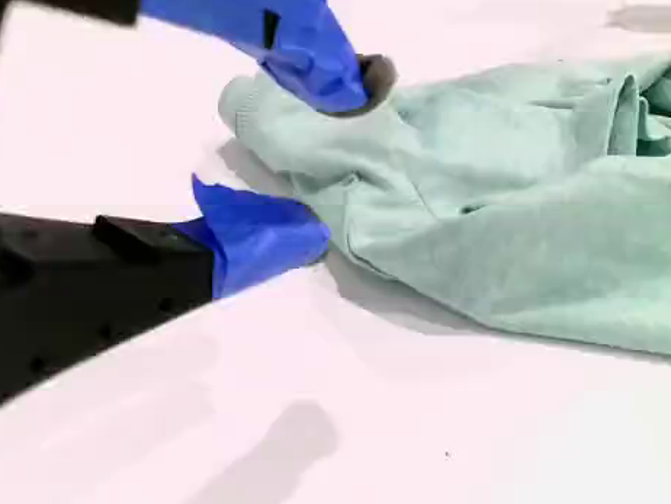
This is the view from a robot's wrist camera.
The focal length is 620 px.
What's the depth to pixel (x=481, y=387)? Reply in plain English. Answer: The depth is 14.0 cm.
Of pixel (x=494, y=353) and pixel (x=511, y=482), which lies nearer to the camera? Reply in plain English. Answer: Pixel (x=511, y=482) is nearer the lens.
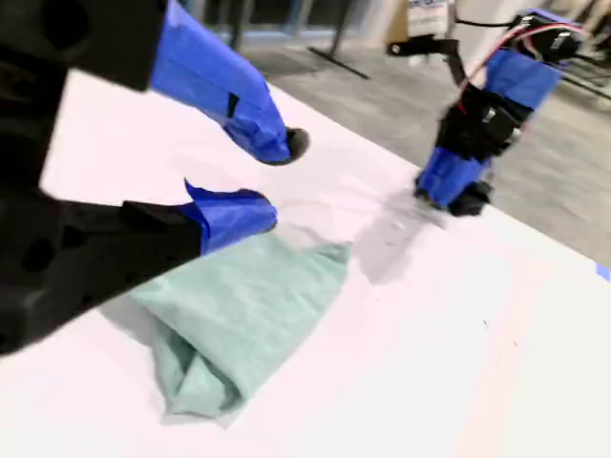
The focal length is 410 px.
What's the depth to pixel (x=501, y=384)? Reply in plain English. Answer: The depth is 22.1 cm.
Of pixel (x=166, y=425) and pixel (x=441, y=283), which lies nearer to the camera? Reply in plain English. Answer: Pixel (x=166, y=425) is nearer the lens.
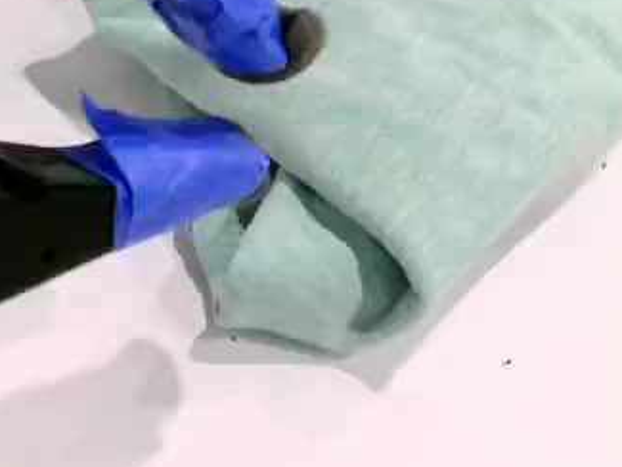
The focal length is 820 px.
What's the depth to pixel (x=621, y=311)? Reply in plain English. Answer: The depth is 16.6 cm.
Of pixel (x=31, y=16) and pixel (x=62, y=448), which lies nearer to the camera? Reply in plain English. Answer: Pixel (x=62, y=448) is nearer the lens.
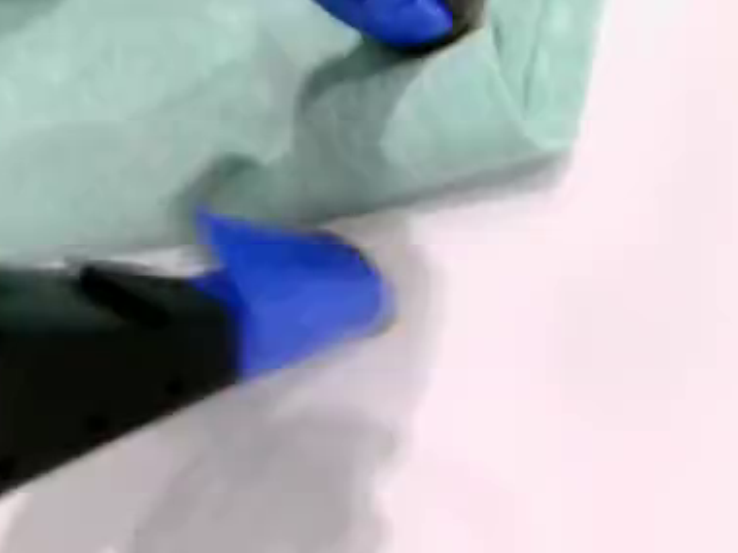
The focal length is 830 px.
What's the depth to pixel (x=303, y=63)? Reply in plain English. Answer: The depth is 14.2 cm.
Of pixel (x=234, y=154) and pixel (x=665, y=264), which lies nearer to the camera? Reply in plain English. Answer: Pixel (x=665, y=264) is nearer the lens.
